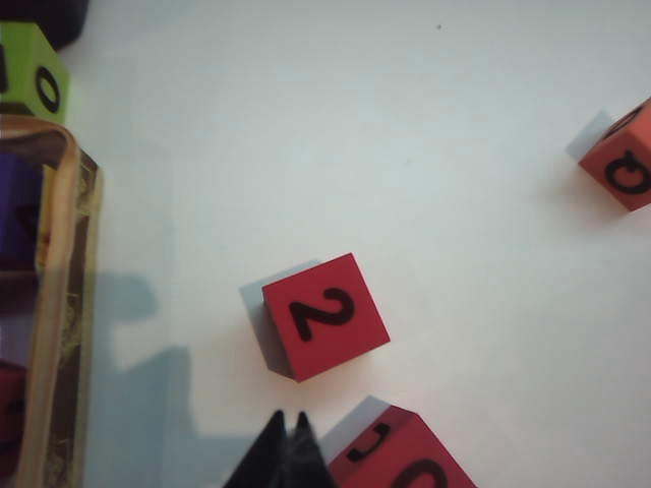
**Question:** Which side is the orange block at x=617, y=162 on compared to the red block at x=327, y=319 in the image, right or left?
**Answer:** right

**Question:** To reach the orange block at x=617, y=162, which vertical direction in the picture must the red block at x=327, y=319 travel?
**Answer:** up

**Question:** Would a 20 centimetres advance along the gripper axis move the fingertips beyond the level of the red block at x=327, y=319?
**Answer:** yes

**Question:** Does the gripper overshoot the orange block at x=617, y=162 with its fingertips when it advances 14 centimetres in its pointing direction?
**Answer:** no

